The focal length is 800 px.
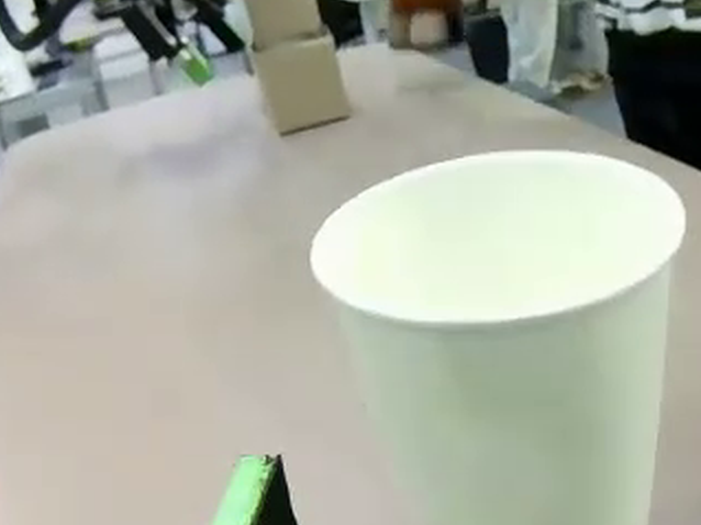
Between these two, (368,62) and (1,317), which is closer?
(1,317)

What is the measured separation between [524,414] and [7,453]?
363 mm

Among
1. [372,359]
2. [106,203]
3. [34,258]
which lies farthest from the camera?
[106,203]

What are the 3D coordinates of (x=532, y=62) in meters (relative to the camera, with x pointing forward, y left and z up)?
(3.605, -0.839, 0.942)

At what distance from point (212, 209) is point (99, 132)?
1.421 ft

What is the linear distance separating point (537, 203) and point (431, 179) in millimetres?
29

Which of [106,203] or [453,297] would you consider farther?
[106,203]

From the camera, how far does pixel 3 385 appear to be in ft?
1.622

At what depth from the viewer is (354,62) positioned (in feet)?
3.681

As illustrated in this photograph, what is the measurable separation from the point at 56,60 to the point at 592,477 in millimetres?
2905

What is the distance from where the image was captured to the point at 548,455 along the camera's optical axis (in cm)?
16.0

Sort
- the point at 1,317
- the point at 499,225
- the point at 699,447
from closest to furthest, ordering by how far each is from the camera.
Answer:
the point at 499,225 < the point at 699,447 < the point at 1,317

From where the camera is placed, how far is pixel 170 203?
73.5 cm

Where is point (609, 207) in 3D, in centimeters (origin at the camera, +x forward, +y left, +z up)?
(19.4, -6.5, 1.4)

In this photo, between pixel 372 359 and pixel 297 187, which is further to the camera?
pixel 297 187

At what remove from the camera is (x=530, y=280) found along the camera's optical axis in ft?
0.708

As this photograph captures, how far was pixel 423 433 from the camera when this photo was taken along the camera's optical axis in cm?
16.6

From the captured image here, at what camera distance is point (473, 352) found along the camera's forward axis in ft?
0.482

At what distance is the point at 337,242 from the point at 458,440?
0.057 metres

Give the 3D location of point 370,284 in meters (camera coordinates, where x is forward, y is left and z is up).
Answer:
(0.195, -0.005, -0.005)

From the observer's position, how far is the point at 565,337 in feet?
0.472

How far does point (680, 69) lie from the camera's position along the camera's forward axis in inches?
26.81

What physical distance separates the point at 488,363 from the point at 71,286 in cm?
52.6
